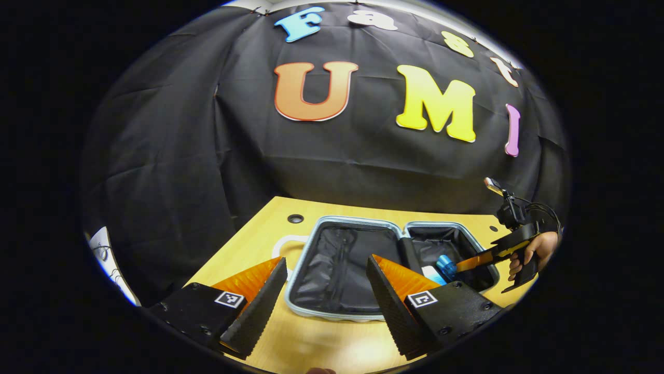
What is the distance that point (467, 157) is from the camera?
43.3 centimetres

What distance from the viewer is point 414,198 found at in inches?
20.97

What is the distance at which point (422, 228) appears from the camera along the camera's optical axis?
0.380 metres

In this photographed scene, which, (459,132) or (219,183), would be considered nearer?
(459,132)

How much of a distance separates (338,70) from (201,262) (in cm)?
98.0

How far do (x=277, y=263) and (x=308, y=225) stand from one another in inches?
13.34

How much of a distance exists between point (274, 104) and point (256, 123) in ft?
0.314

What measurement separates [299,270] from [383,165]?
41.5 cm

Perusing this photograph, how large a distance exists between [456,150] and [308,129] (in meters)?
0.510

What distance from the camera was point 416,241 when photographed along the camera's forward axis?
378mm

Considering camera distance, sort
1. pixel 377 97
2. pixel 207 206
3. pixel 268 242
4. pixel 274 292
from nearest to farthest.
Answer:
pixel 274 292 → pixel 268 242 → pixel 377 97 → pixel 207 206

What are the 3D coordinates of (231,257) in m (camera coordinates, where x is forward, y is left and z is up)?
(0.284, 0.221, -0.171)

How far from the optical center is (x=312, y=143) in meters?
0.498

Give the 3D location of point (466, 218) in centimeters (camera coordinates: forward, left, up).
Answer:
(51.1, -56.8, -14.1)

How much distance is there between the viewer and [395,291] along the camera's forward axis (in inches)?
2.98

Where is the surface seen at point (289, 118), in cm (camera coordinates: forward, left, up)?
(47.2, 13.4, 25.6)

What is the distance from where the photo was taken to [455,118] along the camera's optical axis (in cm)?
38.8

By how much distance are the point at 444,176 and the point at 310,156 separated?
0.471 m

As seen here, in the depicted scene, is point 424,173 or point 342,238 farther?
point 424,173

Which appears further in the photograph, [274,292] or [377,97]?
[377,97]

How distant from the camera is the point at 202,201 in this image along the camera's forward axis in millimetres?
465

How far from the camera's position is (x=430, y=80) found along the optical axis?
352mm

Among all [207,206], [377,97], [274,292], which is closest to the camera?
[274,292]
